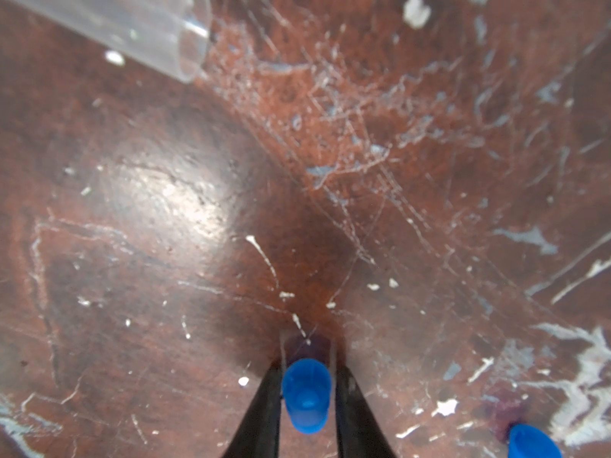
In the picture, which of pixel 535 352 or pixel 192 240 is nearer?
pixel 192 240

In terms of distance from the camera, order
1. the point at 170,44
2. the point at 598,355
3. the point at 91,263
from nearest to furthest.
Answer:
the point at 170,44
the point at 91,263
the point at 598,355

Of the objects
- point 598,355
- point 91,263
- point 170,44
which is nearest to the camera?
point 170,44

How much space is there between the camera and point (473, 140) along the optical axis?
0.064m

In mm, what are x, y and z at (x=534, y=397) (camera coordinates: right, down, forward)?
(93, 64, 104)

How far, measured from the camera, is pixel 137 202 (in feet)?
0.224

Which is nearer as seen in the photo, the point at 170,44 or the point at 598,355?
the point at 170,44

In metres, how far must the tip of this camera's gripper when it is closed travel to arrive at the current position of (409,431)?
0.056

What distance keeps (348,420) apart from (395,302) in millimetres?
35

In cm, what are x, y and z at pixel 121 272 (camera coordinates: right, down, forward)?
(-5.5, 1.2, 7.7)

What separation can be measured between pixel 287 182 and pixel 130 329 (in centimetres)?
7.0

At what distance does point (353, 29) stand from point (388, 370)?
3.92 inches

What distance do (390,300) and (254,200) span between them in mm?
52

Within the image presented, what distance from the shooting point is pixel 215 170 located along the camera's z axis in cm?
6.6

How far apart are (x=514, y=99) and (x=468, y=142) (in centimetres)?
1.2

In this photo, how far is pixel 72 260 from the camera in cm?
7.5

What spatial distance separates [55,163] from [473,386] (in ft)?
0.497

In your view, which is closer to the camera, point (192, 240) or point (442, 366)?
point (192, 240)

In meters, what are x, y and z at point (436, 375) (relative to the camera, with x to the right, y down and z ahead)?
(0.050, 0.052, 0.097)

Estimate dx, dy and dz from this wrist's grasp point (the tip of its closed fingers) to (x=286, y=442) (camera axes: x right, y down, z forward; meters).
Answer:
(-0.009, 0.035, 0.017)

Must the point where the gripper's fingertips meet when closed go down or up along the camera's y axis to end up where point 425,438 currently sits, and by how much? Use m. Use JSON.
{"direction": "down", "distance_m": 0.035}

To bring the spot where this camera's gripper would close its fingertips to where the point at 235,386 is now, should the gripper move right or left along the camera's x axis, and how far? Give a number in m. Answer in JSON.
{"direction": "left", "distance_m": 0.027}

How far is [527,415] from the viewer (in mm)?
109

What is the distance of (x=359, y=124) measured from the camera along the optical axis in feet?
0.204

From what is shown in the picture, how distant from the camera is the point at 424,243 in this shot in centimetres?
7.5

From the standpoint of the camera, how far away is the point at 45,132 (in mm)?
61

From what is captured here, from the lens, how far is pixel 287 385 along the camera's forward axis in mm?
85
